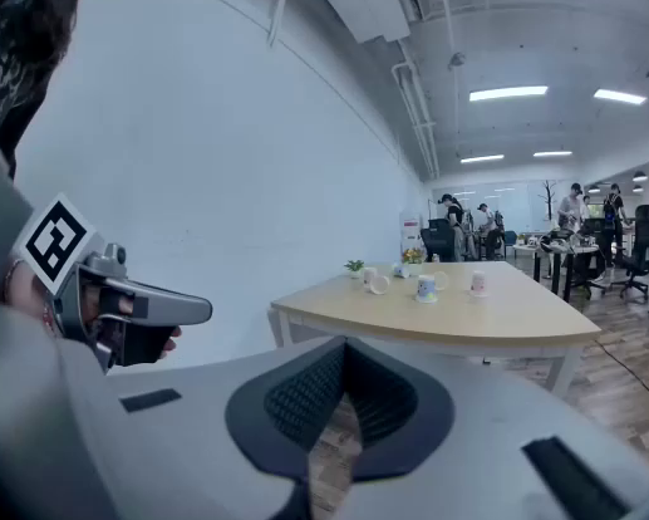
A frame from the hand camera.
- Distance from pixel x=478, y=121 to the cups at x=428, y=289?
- About 515.4 centimetres apart.
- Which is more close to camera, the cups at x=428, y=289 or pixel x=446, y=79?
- Looks like the cups at x=428, y=289.
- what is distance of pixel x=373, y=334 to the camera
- Somewhere near 50.1 centimetres.
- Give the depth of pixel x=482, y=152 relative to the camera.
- Close to 367.8 centimetres.
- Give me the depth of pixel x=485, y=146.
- Close to 358.9 centimetres.
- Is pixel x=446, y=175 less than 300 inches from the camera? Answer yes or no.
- yes
